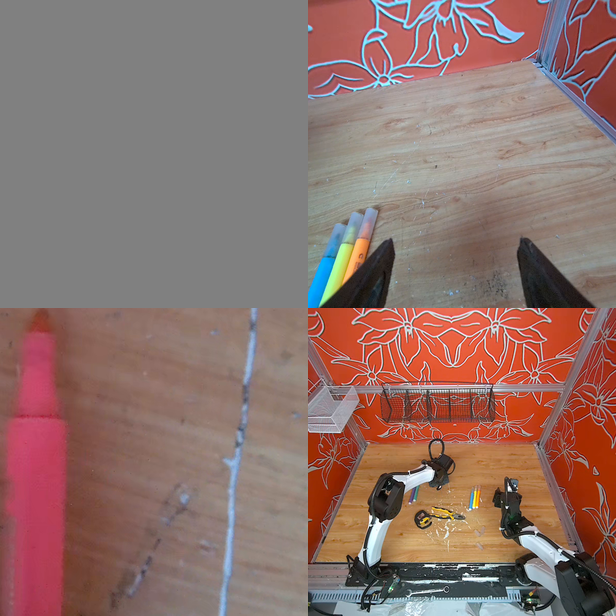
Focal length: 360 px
1. How far back from the lens is the pink pen at (x=34, y=501)?
Roughly 8.1 cm.
2. Between the spot at (x=22, y=346) and the spot at (x=278, y=484), which is nearer the lens?
The spot at (x=22, y=346).
3. distance camera the spot at (x=90, y=433)
Roughly 9.8 cm.
4. How far is the pink pen at (x=34, y=501) located from the spot at (x=90, y=433)?
Roughly 2.6 cm.
5. How far off is the spot at (x=199, y=570) from whoever took this picture?
Roughly 11.1 cm.
6. Tell me how far into the scene the spot at (x=168, y=354) sits, measured from the camera.
Roughly 10.5 cm.
